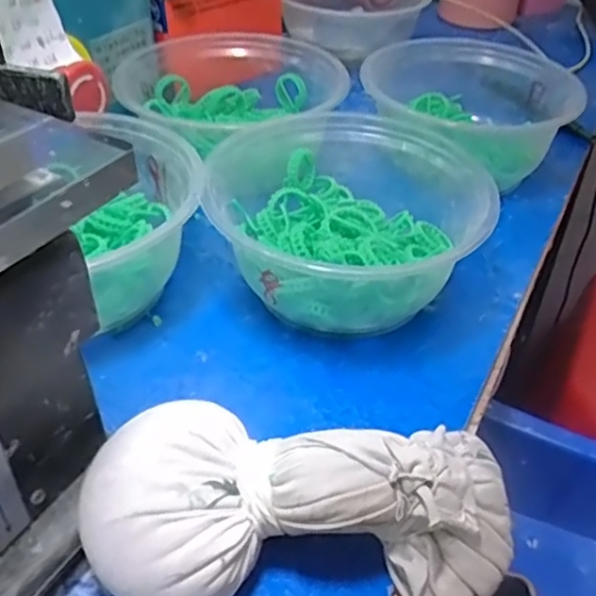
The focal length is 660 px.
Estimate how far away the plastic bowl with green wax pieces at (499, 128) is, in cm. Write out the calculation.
Edge pixels: (373, 52), (541, 162)
True size ≈ 13.2 cm
Size in pixels = sqrt((541 - 373)^2 + (162 - 52)^2) = 201 px
Distance = focal length * true size / size in pixels = 660 * 13.2 / 201 = 43.3 cm
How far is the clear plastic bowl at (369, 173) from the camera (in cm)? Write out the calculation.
Edge pixels: (201, 207), (499, 207)
True size ≈ 14.9 cm
Size in pixels = 499 - 201 = 298 px
Distance = focal length * true size / size in pixels = 660 * 14.9 / 298 = 33.0 cm
